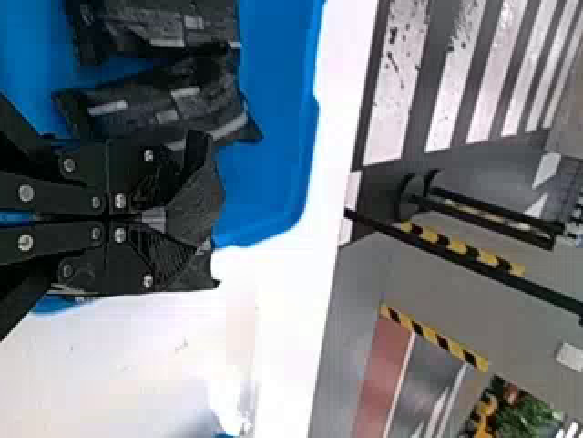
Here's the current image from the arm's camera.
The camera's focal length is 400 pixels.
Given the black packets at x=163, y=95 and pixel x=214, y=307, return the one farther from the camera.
Pixel x=214, y=307 sits farther back.
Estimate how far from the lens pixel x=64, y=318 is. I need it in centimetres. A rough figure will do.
33 cm from the camera.
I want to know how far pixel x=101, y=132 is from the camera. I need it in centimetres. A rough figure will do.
Roughly 26 cm from the viewpoint.
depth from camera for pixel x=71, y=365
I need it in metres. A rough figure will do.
Somewhere near 0.34 m.
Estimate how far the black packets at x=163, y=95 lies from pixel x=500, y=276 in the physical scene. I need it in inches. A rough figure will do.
Approximately 60 in.
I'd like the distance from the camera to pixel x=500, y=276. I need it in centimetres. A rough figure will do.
Depth: 147 cm.
